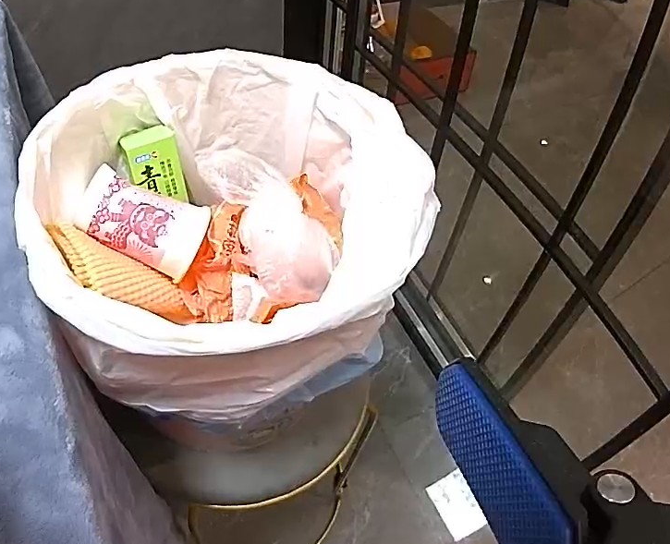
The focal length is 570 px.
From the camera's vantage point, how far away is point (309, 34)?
110.0 centimetres

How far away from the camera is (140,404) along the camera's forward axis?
0.320 meters

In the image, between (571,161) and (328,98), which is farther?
(571,161)

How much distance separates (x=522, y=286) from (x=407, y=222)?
1.762 feet

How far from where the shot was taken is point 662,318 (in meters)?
0.588

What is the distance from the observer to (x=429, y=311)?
3.627 feet

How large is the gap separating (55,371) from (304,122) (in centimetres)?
27.1

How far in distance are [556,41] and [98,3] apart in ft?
2.337

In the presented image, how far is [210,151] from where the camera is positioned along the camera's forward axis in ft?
1.524

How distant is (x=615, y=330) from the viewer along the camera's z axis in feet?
2.110

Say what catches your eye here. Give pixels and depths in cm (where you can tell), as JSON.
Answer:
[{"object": "black-framed glass door", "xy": [573, 53]}, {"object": "clear plastic bag", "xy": [286, 247]}, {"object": "trash bin", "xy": [231, 367]}, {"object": "green carton", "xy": [157, 163], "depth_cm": 41.0}, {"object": "pink-printed paper cup", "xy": [148, 228], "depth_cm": 36.2}]

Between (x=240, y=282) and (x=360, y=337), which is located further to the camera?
(x=240, y=282)

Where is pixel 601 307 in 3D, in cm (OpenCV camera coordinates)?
(33.5, 5.0, 66.2)

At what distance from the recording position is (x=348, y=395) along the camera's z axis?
53.2 cm

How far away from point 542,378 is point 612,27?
0.530m

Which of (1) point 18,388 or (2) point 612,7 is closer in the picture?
(1) point 18,388

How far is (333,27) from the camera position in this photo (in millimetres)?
1102

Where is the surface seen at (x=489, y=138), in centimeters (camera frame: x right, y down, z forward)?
(22.3, -18.1, 77.7)
